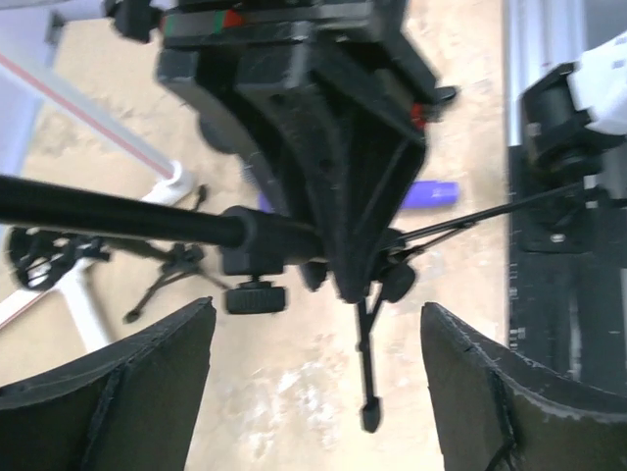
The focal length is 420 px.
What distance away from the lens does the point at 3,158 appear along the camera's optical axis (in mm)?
678

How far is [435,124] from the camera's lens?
0.527 meters

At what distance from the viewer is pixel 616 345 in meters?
0.406

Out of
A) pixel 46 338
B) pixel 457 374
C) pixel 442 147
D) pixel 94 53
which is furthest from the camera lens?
pixel 94 53

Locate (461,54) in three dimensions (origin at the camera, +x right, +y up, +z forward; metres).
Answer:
(0.197, 0.239, 0.545)

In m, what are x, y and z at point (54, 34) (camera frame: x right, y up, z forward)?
(-0.449, 0.348, 0.758)

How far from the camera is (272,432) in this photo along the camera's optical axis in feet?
1.551

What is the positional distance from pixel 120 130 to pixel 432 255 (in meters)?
0.363

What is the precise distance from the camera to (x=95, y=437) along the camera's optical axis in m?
0.076

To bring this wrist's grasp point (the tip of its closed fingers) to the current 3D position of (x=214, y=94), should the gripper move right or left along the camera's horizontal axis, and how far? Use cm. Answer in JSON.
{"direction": "left", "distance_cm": 3.4}

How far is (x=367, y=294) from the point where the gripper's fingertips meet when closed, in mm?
59

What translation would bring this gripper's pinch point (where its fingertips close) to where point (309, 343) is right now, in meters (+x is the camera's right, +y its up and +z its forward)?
(-0.006, -0.100, 0.342)

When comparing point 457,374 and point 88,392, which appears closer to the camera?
point 88,392

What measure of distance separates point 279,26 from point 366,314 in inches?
6.27

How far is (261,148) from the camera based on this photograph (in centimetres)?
15.8

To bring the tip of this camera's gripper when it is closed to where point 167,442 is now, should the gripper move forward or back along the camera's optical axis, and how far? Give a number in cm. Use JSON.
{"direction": "back", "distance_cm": 4.2}

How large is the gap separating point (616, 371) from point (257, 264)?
43.4 centimetres

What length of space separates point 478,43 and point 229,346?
1.651ft

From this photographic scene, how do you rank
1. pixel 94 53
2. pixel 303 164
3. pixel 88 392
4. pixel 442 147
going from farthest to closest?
pixel 94 53 > pixel 442 147 > pixel 303 164 > pixel 88 392

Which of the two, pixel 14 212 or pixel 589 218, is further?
pixel 589 218

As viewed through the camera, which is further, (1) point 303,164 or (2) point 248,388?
(2) point 248,388

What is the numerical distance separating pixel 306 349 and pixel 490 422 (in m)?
0.423

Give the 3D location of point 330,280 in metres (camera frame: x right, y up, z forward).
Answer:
(0.021, -0.053, 0.501)

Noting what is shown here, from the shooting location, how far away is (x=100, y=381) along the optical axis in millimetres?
80

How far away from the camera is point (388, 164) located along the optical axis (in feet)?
0.566

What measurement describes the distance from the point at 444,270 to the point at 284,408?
24.0 cm

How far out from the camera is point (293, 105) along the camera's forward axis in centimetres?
12.3
